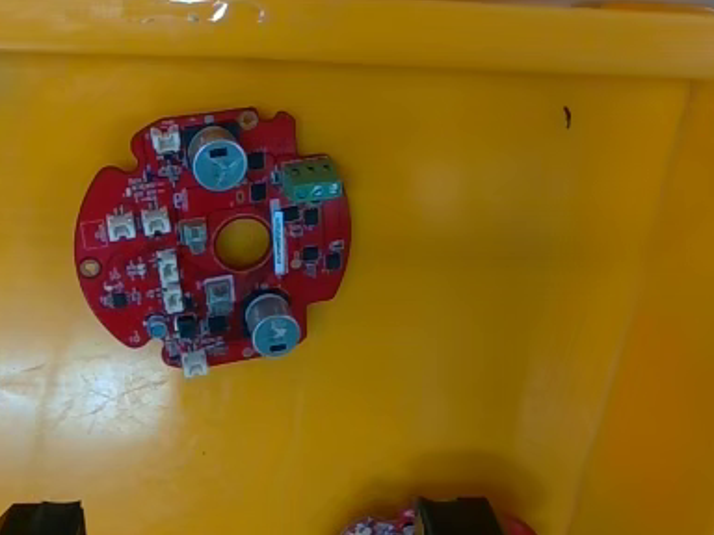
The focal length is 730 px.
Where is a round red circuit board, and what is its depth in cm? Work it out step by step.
Location: (144, 253)
Opposite edges: (79, 271), (346, 206)
Size in the image = sqrt((346 - 79)**2 + (271 - 206)**2) = 275 px
Real size ~ 9.0 cm
Distance = focal length * real size / size in the image = 730 * 9.0 / 275 = 23.9 cm
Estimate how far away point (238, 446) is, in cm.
28.5
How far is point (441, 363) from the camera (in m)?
0.27
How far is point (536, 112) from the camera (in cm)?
23.8
